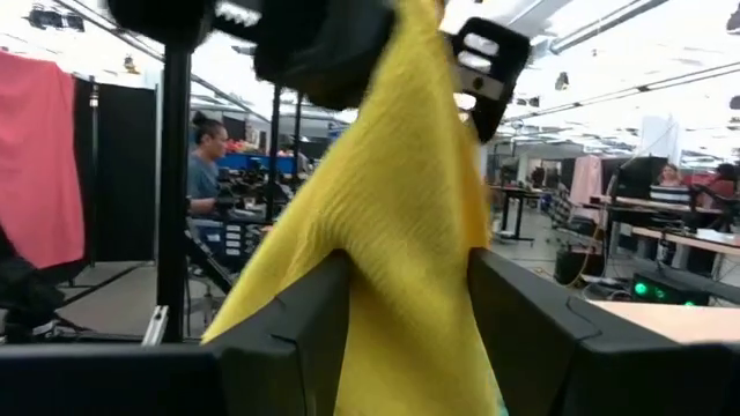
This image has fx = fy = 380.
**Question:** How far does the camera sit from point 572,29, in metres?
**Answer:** 4.359 metres

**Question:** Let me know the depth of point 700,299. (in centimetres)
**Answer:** 289.7 centimetres

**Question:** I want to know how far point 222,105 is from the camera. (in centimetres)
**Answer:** 369.7 centimetres

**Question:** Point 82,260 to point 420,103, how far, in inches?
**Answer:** 166.6 inches

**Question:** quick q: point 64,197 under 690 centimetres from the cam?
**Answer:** Yes

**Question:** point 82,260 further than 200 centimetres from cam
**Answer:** Yes

